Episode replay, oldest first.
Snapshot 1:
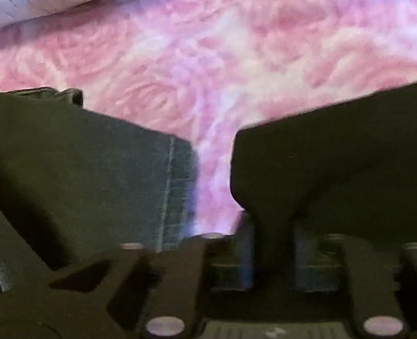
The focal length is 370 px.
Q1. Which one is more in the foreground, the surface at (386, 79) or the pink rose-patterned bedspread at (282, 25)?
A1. the surface at (386, 79)

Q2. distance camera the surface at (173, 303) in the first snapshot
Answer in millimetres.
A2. 74 millimeters

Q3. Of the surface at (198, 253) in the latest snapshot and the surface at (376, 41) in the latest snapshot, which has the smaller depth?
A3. the surface at (198, 253) in the latest snapshot

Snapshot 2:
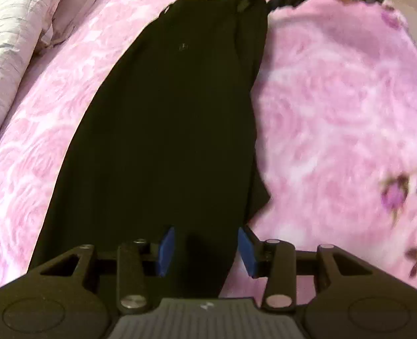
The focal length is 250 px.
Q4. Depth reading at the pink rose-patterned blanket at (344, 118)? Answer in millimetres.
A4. 258 millimeters

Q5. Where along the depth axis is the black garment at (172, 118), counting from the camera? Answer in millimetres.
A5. 282 millimeters

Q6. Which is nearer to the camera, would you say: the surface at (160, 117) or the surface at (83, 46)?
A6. the surface at (160, 117)

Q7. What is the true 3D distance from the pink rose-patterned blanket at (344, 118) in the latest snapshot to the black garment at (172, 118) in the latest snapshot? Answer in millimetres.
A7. 206 millimeters

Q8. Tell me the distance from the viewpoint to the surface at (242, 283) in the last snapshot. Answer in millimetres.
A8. 198 millimeters

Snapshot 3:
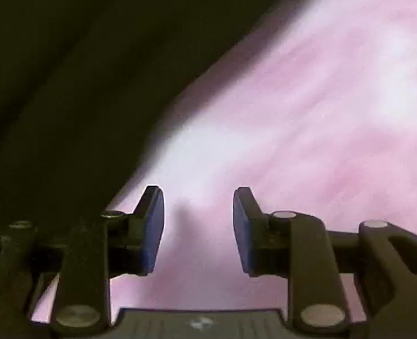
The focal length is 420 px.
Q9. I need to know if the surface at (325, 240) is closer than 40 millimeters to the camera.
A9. no

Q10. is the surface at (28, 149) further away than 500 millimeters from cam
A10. no

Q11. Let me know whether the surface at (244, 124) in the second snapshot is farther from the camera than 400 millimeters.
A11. no

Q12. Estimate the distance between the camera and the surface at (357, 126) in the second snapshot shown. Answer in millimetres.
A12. 248 millimeters

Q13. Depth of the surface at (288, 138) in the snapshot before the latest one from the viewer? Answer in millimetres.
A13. 262 millimeters

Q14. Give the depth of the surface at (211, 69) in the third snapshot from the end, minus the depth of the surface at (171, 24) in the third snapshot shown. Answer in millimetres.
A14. 34 millimeters

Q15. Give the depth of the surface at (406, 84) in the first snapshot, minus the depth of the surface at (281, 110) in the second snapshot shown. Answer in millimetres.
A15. -107 millimeters

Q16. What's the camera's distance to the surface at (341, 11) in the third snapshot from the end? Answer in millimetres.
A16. 210 millimeters

